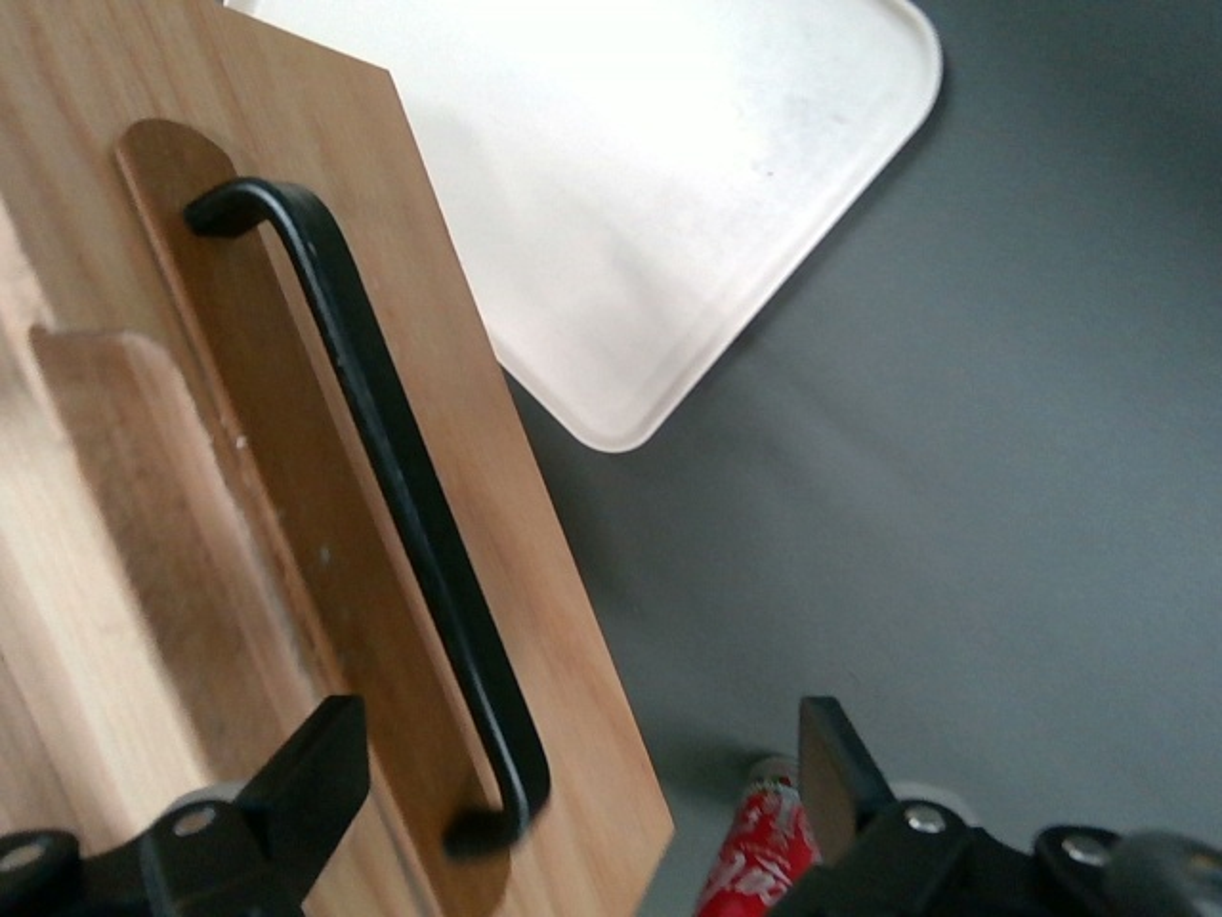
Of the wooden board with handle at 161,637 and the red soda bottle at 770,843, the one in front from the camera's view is the wooden board with handle.
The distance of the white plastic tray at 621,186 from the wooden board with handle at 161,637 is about 32 cm.
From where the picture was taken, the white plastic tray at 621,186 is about 39 cm away.
